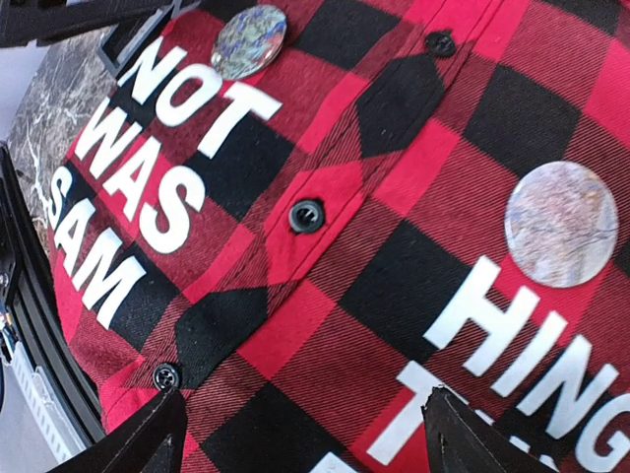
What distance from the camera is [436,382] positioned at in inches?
3.99

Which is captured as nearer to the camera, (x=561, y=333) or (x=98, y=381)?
(x=561, y=333)

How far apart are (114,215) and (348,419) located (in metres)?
0.134

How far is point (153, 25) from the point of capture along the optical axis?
7.71 inches

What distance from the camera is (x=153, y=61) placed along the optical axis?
153mm

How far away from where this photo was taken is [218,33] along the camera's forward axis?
0.494 ft

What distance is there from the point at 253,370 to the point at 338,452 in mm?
42

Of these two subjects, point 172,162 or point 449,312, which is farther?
point 172,162

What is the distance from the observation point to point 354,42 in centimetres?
12.4

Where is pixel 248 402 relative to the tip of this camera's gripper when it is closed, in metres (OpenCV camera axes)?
(-0.021, 0.008, 0.017)

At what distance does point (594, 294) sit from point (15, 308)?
0.446 metres

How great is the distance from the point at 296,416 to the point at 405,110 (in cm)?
11.3

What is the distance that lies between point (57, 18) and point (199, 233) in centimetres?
11.6

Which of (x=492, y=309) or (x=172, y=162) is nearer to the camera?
(x=492, y=309)

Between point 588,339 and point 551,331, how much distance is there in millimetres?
17

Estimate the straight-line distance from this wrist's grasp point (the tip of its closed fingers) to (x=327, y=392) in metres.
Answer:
0.016

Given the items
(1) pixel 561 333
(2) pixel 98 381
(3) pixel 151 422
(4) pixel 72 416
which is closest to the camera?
(3) pixel 151 422

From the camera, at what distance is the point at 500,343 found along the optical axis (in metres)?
0.097

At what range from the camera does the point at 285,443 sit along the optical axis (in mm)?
104

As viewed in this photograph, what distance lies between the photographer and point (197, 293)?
0.409ft

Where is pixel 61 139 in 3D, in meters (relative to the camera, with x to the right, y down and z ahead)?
(-0.232, -0.092, 0.252)

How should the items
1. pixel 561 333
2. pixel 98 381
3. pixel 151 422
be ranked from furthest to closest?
pixel 98 381
pixel 561 333
pixel 151 422

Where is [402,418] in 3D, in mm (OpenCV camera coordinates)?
(33, 62, 101)

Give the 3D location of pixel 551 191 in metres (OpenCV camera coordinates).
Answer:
(0.084, -0.015, 0.094)

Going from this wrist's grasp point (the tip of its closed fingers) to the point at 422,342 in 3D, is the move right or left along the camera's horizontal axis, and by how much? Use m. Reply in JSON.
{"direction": "right", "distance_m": 0.038}

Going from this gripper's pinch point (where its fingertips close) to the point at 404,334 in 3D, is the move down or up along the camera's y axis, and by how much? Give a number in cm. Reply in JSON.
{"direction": "up", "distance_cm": 2.0}

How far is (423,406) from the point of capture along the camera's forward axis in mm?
100
